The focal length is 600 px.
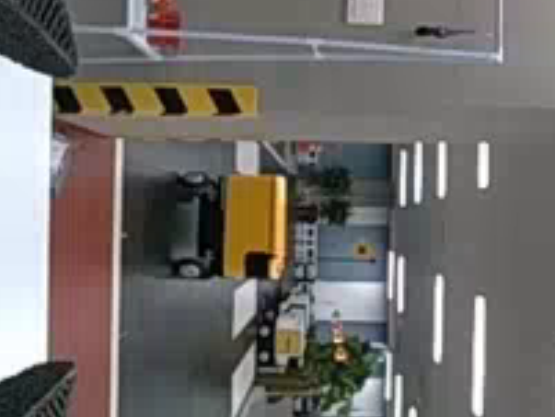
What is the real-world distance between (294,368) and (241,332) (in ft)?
6.775

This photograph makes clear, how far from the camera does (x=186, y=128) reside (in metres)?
2.559

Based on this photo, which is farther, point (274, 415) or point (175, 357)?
point (274, 415)

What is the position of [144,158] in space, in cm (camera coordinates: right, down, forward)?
(-76.4, -28.8, 353.1)

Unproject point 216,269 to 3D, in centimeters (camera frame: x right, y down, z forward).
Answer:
(-42.0, 42.8, 423.6)

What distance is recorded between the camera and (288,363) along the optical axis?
886.1cm

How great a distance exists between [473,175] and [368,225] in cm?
324.6

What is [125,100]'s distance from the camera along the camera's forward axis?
211.7 centimetres

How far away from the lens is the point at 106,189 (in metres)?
2.947

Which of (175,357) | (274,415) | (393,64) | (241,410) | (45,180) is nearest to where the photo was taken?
(45,180)

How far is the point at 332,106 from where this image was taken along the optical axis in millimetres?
2039

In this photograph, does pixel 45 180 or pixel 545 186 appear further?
pixel 545 186

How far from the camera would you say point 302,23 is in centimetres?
205.2

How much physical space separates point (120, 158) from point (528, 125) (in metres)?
1.965

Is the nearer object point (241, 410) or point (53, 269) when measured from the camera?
point (53, 269)

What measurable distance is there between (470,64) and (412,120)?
1.009 feet

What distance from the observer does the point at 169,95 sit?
2.088 metres

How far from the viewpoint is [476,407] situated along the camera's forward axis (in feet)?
20.423

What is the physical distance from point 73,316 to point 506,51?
2008mm

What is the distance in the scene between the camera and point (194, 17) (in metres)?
2.078

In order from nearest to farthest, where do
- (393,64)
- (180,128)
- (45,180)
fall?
1. (45,180)
2. (393,64)
3. (180,128)

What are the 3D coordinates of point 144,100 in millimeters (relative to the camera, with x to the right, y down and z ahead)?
(-457, -374, 2112)

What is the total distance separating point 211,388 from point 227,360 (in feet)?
2.890
